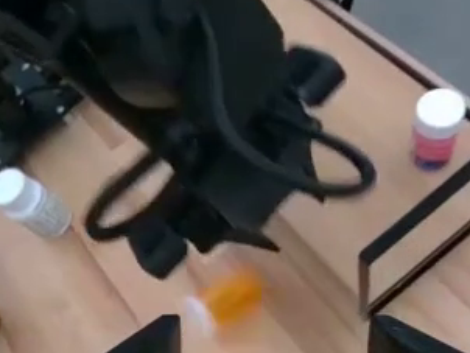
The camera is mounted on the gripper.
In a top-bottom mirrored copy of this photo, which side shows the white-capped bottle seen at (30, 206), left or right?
Left.

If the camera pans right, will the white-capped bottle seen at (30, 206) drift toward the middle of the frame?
No.

